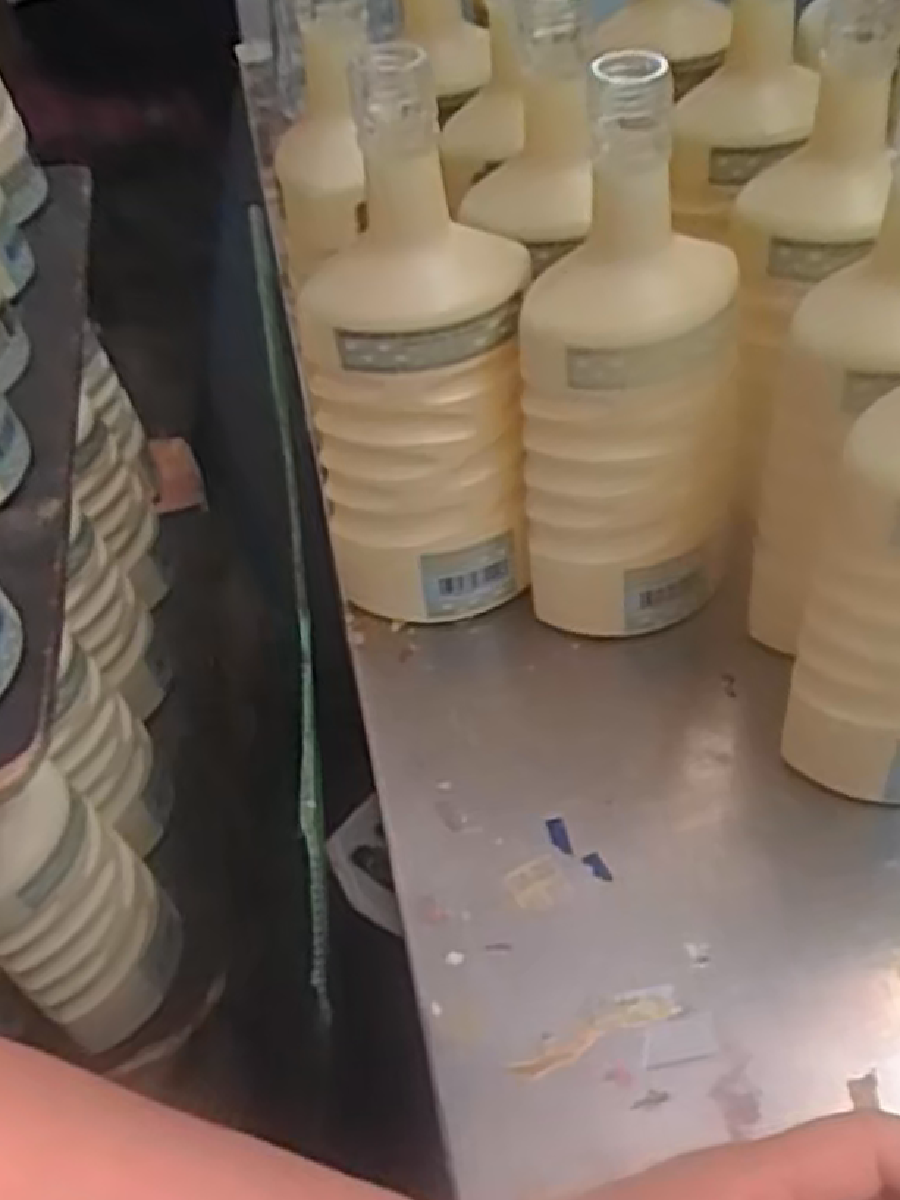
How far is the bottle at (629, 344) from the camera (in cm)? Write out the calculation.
Edges: (629, 51), (629, 637)
Physical span ≈ 25.0 cm
Apparent span = 637 − 51 = 586 px
Focal length ≈ 1130 px
Distance from the camera = focal length × physical span / apparent span = 1130 × 25.0 / 586 = 48.2 cm
